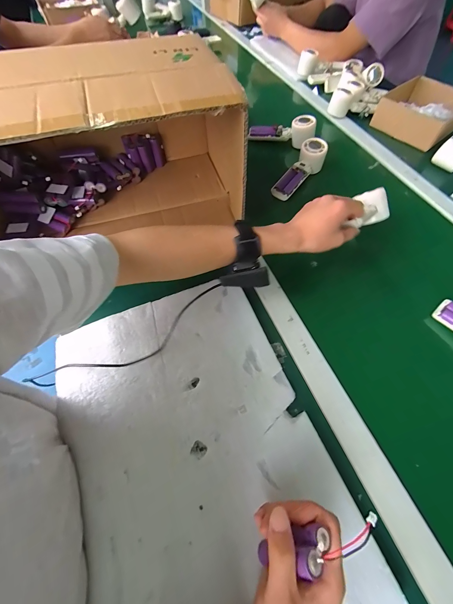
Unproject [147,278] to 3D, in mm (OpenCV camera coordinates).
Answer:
(-104, -33, 342)

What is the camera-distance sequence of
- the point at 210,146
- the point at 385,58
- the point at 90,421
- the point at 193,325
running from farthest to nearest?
the point at 385,58, the point at 210,146, the point at 193,325, the point at 90,421

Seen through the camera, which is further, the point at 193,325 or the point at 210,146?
the point at 210,146

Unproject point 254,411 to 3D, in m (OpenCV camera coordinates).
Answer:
(0.036, 0.135, 0.333)

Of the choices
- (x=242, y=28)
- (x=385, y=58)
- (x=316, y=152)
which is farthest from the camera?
(x=242, y=28)

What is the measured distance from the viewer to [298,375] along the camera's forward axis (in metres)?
0.36

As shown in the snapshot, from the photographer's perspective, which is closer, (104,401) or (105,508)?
(105,508)

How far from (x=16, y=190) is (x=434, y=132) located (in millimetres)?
899

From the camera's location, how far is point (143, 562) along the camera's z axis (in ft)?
0.86

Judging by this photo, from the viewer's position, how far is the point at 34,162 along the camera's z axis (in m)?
0.46

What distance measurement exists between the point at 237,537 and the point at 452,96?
3.452 feet

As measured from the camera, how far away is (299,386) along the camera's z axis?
35.1 cm

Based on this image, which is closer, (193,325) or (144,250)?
(144,250)

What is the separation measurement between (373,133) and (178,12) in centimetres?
112.8

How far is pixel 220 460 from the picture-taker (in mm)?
312

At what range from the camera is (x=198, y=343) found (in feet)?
1.23

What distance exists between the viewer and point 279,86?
0.91 m

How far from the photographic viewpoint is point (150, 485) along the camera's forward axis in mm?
297

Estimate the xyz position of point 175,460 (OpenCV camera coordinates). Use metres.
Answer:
(-0.057, 0.179, 0.312)

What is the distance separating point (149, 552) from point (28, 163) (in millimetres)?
601

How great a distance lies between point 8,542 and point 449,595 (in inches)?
14.69

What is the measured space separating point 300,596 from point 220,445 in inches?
5.35

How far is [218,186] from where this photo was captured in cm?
52.7
